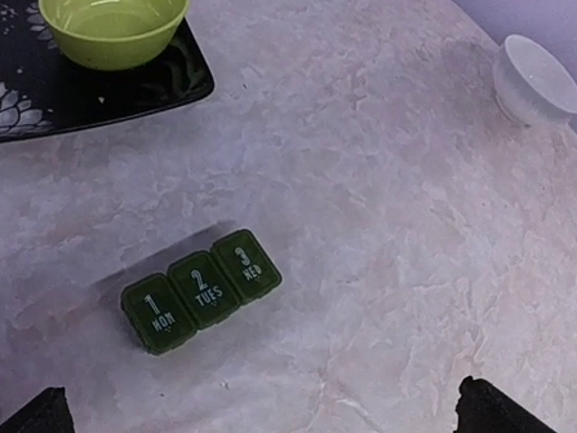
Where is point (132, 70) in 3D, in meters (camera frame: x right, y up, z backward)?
(-0.119, 0.111, -0.322)

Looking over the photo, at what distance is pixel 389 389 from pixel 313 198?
0.144 meters

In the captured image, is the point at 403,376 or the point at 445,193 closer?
the point at 403,376

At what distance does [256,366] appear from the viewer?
0.259 metres

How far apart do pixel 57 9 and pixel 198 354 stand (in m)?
0.267

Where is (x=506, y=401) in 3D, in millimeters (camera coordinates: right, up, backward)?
(45, -38, -82)

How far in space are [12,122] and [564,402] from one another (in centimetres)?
47.7

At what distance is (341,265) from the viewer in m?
0.311

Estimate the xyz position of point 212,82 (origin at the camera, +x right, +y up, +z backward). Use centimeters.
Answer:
(-5.5, 9.7, -31.6)

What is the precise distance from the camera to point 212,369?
25.0cm

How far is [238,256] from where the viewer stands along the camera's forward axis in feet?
0.861

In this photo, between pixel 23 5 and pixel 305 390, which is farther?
pixel 23 5

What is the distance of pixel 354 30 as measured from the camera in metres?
0.458

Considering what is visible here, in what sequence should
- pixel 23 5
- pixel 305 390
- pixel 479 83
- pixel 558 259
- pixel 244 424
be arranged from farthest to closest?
pixel 479 83 > pixel 558 259 > pixel 23 5 > pixel 305 390 > pixel 244 424

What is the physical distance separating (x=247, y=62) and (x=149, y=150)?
0.427ft

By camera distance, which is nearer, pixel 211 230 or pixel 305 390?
pixel 305 390

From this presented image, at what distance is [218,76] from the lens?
1.186 ft

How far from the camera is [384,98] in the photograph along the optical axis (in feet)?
1.359

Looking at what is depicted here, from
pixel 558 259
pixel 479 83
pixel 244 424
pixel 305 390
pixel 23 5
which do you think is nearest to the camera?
pixel 244 424

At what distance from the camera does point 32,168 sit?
0.885 feet

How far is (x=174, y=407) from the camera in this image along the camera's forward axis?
0.232 meters

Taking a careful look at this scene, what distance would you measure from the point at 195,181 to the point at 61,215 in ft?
0.307

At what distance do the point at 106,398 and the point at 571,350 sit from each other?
0.371m
